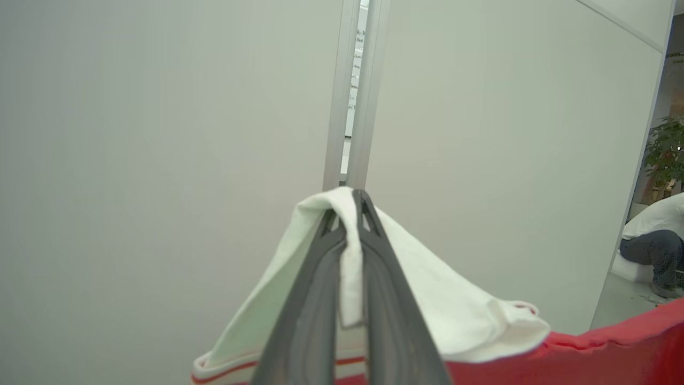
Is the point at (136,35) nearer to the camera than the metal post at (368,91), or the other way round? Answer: In this photo, of the metal post at (368,91) and the point at (136,35), the one closer to the camera is the point at (136,35).
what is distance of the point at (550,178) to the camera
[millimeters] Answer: The point at (550,178) appears at a camera distance of 652 millimeters.
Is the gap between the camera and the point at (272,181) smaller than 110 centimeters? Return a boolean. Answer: true
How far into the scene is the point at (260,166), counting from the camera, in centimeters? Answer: The point at (260,166) is at a depth of 43.3 centimeters.
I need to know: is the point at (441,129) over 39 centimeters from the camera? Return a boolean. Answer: true
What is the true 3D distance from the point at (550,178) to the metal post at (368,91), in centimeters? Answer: The real-world distance between the point at (550,178) and the metal post at (368,91) is approximately 53.8 centimeters.
